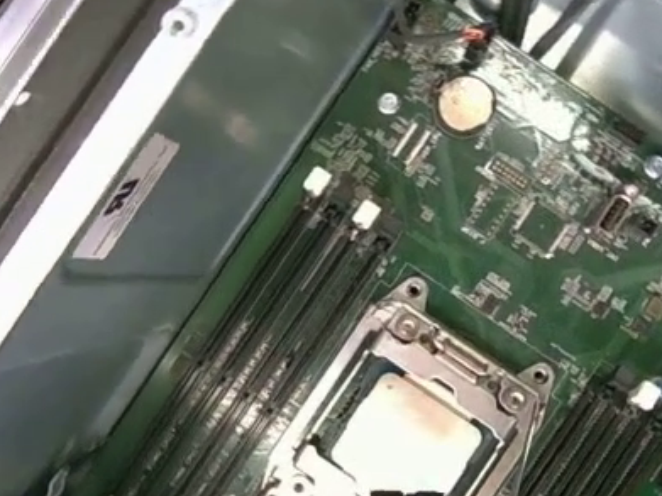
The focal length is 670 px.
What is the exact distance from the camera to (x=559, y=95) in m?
0.245

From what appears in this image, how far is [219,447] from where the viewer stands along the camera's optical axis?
0.246 metres

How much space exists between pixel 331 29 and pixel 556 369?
14.3 centimetres

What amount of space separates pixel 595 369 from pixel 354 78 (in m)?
0.138

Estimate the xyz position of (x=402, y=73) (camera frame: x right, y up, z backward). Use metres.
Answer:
(0.026, 0.064, -0.249)

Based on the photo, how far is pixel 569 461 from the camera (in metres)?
0.237

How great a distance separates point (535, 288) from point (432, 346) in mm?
44

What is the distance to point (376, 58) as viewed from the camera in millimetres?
250

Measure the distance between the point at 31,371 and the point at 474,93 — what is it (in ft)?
0.556

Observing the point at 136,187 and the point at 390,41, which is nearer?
the point at 136,187

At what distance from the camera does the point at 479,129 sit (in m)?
0.245

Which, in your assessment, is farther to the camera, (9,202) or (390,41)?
(390,41)

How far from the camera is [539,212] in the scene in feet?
0.799

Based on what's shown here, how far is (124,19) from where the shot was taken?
101 millimetres

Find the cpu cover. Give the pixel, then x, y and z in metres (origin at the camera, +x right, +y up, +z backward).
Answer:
[459,363], at (0.046, -0.041, -0.237)

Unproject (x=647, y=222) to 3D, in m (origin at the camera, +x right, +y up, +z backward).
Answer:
(0.113, 0.009, -0.234)

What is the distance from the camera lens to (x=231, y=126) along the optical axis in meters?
0.172

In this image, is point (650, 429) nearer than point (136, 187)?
No
